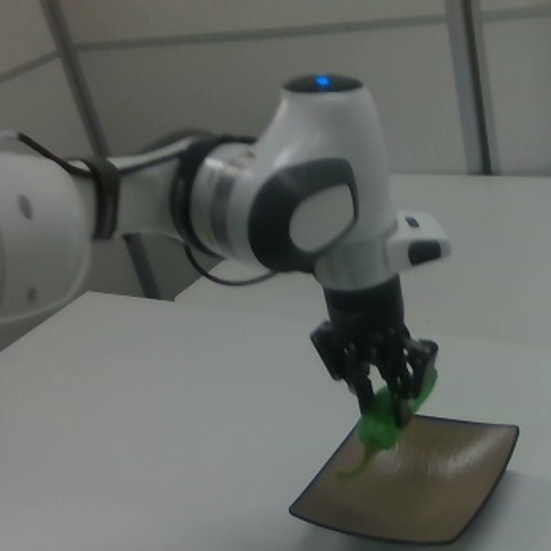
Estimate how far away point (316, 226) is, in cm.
77.4
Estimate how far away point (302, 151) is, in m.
0.769
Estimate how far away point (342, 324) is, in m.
0.911
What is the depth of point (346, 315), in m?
0.901
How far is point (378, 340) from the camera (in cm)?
93.7
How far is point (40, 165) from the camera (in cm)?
61.6
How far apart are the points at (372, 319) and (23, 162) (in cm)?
37.1
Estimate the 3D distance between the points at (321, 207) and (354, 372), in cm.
24.0
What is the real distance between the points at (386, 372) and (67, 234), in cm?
40.2
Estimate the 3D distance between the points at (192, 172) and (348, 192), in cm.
12.8
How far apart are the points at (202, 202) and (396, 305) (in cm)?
21.7
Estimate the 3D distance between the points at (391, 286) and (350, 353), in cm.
9.4
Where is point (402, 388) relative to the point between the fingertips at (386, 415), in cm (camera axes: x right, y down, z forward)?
1.7, -2.9, -4.9
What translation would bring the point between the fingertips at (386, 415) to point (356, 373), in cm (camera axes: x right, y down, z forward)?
-3.0, -4.3, -3.8
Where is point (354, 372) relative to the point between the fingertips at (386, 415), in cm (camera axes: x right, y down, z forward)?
-3.1, -4.5, -4.1
